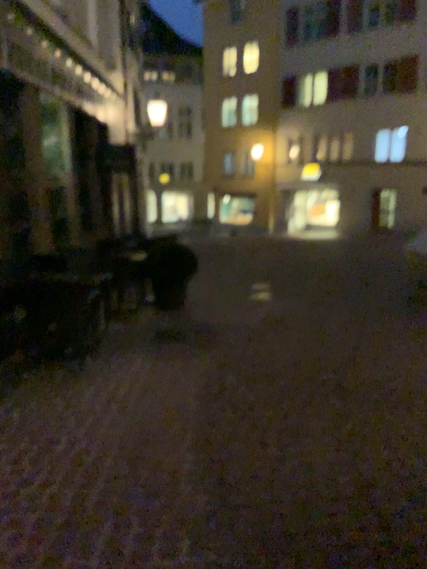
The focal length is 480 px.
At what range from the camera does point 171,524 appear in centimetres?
202

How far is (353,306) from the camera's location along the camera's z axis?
467 cm

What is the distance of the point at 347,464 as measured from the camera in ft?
7.82

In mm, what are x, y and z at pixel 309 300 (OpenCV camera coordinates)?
(1001, 226, 4992)

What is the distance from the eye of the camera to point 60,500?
2195 mm

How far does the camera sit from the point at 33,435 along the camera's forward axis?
2811 mm

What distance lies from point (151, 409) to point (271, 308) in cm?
197

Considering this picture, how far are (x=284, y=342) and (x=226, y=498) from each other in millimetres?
1964

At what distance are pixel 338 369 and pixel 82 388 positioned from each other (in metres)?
1.90

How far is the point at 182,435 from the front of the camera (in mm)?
2818

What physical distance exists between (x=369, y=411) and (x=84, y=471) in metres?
1.59

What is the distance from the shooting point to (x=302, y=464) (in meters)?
2.44

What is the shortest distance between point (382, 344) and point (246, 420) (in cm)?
139

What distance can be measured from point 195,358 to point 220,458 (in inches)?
58.2

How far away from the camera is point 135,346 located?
4.22 meters

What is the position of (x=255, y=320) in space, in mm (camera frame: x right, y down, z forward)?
(413, 400, 4602)

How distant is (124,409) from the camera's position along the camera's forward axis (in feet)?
10.7

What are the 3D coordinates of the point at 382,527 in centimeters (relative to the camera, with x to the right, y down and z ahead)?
(70, 103, 199)
